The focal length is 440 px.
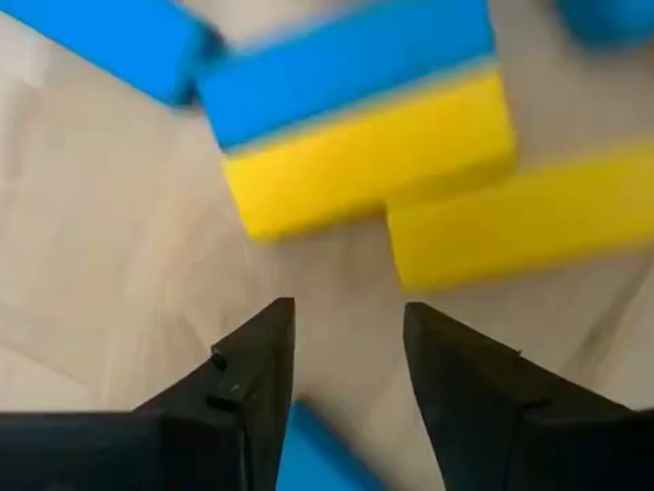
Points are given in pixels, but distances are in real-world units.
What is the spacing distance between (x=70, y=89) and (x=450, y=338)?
0.132 m

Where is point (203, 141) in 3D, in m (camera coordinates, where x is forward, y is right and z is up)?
(0.134, -0.038, 0.032)

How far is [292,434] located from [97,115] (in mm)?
118

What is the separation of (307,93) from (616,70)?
0.084 metres

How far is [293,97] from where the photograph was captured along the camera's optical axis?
0.116 m

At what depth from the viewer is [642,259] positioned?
0.132 meters

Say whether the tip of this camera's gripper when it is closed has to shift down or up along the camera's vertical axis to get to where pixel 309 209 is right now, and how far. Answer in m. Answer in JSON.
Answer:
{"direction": "up", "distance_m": 0.030}

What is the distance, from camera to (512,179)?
11.8 centimetres

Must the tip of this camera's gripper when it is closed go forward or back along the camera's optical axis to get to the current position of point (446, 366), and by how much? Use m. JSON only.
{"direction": "back", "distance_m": 0.028}

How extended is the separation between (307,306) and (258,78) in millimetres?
70

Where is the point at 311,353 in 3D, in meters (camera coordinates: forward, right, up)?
(0.147, -0.005, -0.036)

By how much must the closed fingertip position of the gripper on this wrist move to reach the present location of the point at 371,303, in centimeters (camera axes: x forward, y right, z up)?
(3.2, 0.8, 0.2)

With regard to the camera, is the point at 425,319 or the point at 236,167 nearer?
the point at 425,319

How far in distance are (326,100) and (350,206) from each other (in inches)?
1.13

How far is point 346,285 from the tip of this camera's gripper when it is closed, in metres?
0.032

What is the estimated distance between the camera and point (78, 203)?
14.1 centimetres

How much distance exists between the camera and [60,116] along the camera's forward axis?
0.444ft

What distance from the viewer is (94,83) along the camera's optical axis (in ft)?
0.434

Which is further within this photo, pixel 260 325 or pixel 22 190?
pixel 22 190

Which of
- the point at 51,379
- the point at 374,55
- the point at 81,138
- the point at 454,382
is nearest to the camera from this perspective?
the point at 454,382

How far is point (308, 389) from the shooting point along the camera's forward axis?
0.492ft

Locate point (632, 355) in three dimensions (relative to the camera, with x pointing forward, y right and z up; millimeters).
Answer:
(139, 94, -34)

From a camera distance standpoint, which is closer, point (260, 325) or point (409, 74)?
point (260, 325)

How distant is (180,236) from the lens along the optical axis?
141mm

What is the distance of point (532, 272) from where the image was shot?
13.5 centimetres

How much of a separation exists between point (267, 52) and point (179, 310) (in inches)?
3.40

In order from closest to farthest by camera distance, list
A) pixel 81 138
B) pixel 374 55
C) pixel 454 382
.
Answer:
pixel 454 382 → pixel 374 55 → pixel 81 138
